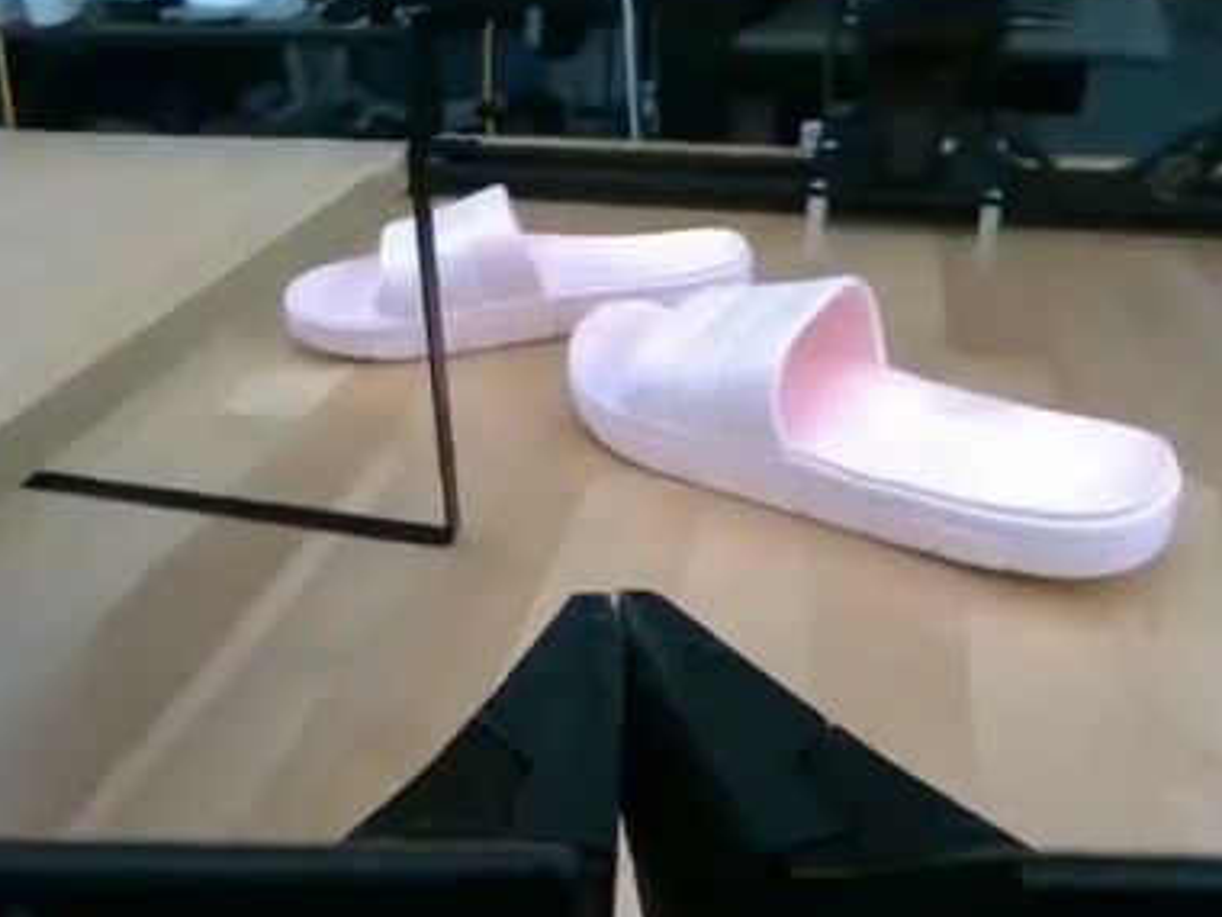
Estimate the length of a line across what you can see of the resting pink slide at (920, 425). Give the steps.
Physical size ~ 23.7 cm
Edge pixels: (584, 323), (1175, 503)
Apparent size = sqrt((1175 - 584)**2 + (503 - 323)**2) = 618 px
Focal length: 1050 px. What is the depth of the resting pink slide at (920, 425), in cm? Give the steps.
Distance = focal length * physical size / apparent size = 1050 * 23.7 / 618 = 40.3 cm
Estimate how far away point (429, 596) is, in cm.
36.0
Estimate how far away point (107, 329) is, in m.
0.20
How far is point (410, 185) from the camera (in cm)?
31.4
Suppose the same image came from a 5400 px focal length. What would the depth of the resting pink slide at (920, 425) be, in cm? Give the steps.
Distance = focal length * physical size / apparent size = 5400 * 23.7 / 618 = 207.1 cm
